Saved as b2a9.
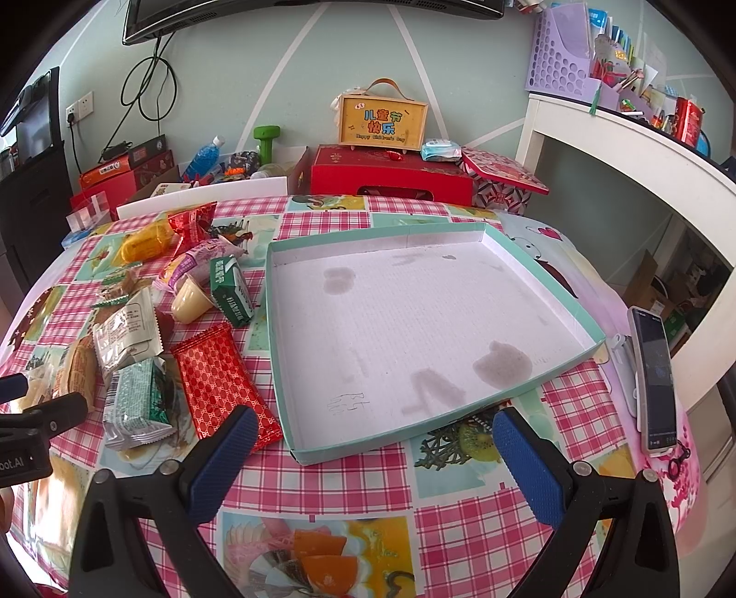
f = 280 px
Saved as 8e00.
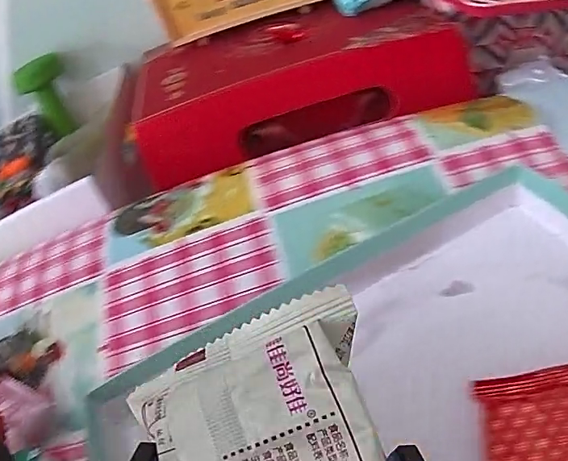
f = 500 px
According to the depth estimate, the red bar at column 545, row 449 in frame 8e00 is 17.2 centimeters from the camera.
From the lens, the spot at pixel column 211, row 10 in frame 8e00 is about 54.8 centimeters away.
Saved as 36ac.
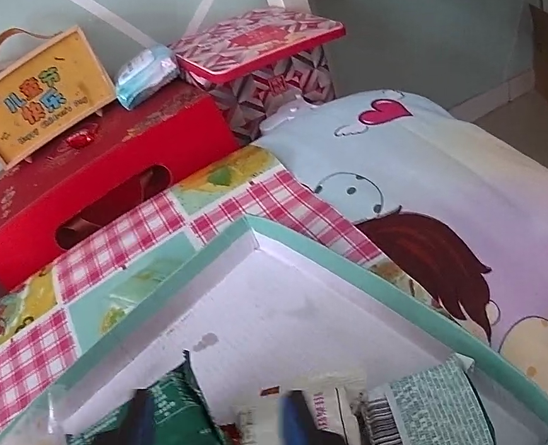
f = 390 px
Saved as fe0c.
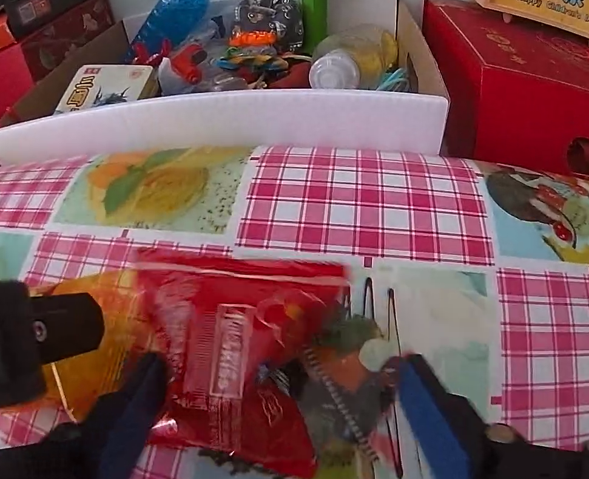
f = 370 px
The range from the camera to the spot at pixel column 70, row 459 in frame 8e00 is 25.5 centimeters.
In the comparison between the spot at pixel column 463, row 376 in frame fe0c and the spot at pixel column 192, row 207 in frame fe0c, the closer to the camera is the spot at pixel column 463, row 376 in frame fe0c.
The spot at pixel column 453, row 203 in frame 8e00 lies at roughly 28.2 centimeters from the camera.
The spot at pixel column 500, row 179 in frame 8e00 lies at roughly 28.5 centimeters from the camera.
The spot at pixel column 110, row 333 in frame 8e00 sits 31.6 centimeters from the camera.
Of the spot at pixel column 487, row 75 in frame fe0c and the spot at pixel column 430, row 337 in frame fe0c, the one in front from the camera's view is the spot at pixel column 430, row 337 in frame fe0c.
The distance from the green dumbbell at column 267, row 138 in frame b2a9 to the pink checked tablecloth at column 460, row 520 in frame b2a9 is 80.9 centimeters.
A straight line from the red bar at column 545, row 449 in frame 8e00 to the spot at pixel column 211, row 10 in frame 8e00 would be 55.0 centimeters long.
